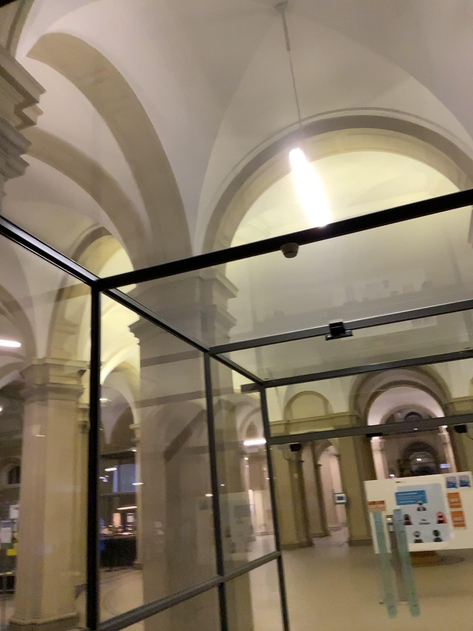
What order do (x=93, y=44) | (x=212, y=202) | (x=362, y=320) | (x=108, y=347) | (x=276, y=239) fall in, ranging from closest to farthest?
(x=93, y=44) → (x=212, y=202) → (x=276, y=239) → (x=108, y=347) → (x=362, y=320)

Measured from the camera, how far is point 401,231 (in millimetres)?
3275

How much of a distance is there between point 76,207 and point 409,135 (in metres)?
1.73

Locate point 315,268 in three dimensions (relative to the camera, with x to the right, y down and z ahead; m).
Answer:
(0.57, -0.29, 3.74)

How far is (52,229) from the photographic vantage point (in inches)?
119

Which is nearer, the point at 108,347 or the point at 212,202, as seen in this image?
the point at 212,202

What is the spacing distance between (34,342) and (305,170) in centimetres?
294

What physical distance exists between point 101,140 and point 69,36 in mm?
552

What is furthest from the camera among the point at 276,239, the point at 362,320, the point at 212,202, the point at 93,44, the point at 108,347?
the point at 362,320

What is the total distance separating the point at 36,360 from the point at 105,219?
214cm

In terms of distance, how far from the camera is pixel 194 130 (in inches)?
90.6

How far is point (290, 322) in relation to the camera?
4859 millimetres

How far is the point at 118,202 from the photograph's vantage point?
2752mm

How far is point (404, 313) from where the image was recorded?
4.78 meters

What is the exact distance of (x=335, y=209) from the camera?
304 centimetres

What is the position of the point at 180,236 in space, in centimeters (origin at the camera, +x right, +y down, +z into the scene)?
(-33, -43, 316)

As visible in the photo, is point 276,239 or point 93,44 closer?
point 93,44

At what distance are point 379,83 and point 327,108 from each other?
228 mm

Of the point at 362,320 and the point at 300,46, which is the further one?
the point at 362,320

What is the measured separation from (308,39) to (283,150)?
2.03 feet

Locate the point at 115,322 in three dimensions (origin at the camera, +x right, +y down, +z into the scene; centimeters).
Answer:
(-82, 10, 361)

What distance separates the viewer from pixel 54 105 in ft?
6.85

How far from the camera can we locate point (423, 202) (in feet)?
9.73
